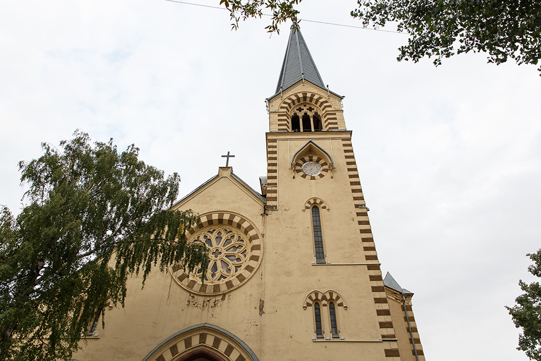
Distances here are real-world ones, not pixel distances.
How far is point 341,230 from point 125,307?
8.74 meters

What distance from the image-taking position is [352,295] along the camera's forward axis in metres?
13.1

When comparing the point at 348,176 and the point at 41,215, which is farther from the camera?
the point at 348,176

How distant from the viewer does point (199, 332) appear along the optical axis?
40.4 feet

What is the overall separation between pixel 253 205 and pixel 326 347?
6.53 meters

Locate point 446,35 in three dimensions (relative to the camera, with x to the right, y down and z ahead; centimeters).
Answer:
(412, -340, 847)

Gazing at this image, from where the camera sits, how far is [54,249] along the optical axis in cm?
892

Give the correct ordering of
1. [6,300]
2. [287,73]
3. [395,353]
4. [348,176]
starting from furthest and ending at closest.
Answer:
[287,73] > [348,176] > [395,353] > [6,300]

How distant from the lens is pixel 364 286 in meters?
13.3

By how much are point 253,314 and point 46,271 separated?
6.69 m

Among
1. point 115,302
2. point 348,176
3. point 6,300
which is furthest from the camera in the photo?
point 348,176

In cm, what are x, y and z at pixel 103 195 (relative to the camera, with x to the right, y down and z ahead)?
(-479, 44, 1037)

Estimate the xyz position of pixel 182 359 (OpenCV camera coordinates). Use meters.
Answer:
(-2.89, 5.84, 11.80)

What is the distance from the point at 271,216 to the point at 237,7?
937cm

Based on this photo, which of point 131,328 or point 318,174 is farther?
point 318,174

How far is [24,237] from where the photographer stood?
28.5 ft

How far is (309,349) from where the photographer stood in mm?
11883

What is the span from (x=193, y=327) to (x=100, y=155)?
6.43m

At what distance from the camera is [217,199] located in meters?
16.2

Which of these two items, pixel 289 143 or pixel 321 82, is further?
pixel 321 82

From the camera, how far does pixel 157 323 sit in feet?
40.9

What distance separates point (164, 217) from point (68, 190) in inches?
104

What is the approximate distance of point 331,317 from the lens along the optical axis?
12758 mm
